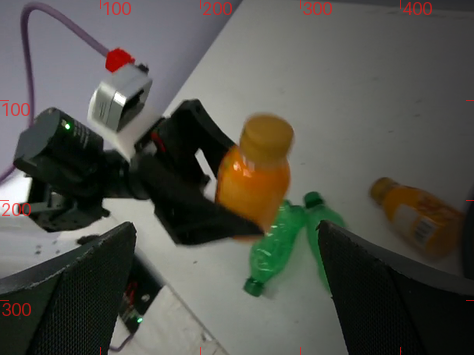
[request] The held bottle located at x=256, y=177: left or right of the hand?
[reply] Right, I think.
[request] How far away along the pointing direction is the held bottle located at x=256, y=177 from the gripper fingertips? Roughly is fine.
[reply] 0.07 m along the approach axis.
